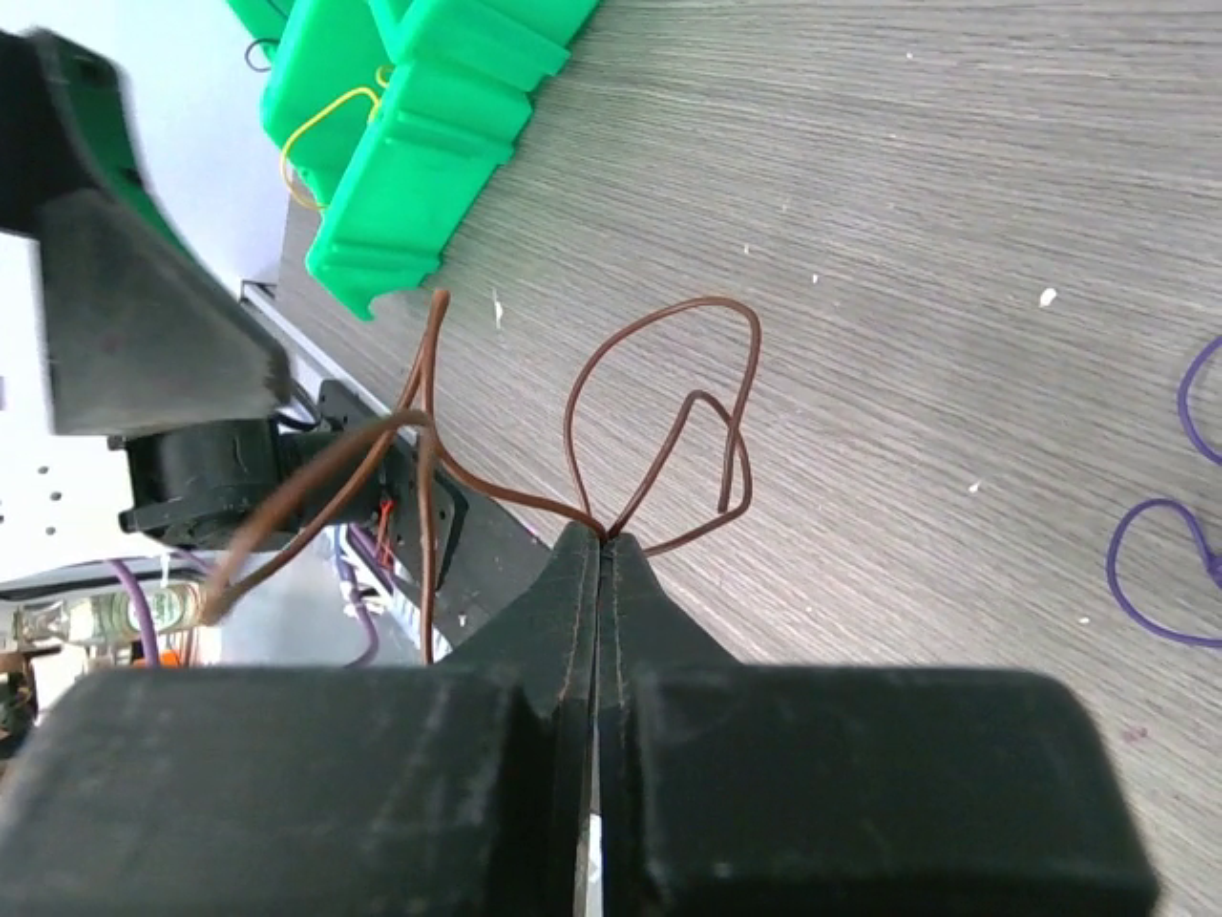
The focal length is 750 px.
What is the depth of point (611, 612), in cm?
10.0
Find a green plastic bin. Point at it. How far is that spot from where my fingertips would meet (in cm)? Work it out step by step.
Where the fingertips would meet: at (599, 548), depth: about 14.9 cm
Green plastic bin: at (396, 180), depth: about 38.2 cm
Forward = object depth - fingertip depth = 38.2 - 14.9 = 23.3 cm
Right of the fingertips: about -10.9 cm
Down from the fingertips: about -16.0 cm
Distance = sqrt(forward^2 + right^2 + down^2) = sqrt(23.3^2 + (-10.9)^2 + (-16.0)^2) = 30.3 cm
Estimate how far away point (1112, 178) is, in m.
0.209
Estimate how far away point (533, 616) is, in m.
0.098
